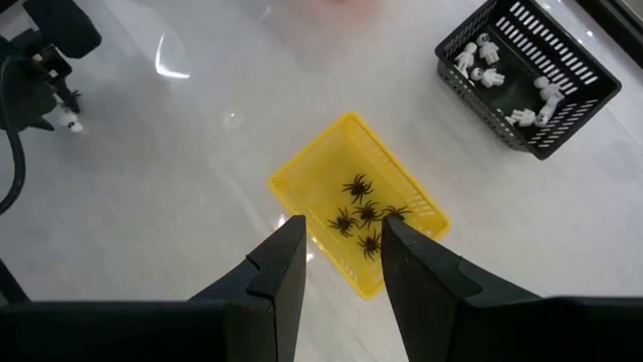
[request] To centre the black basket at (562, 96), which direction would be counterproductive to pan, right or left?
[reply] left
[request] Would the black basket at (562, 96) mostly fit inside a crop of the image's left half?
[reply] no
